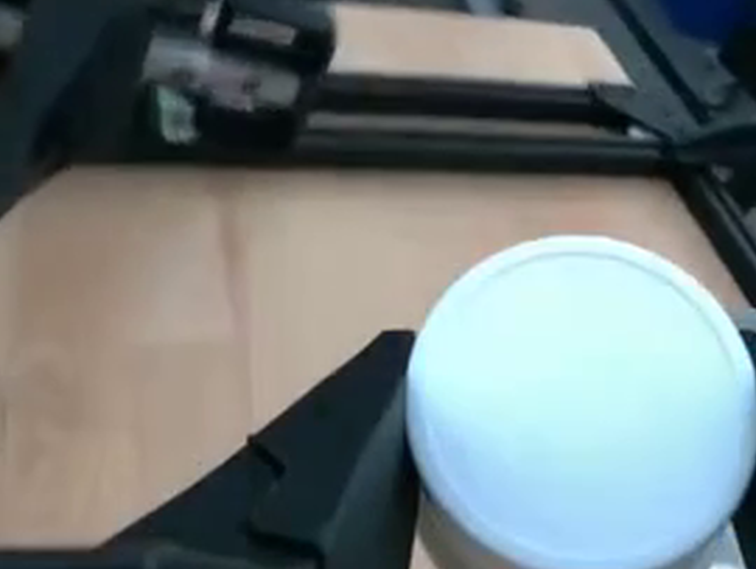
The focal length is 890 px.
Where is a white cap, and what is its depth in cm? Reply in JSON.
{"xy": [578, 362], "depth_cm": 8.6}
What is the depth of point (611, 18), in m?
3.028
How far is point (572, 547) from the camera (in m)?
0.079
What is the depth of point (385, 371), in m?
0.090
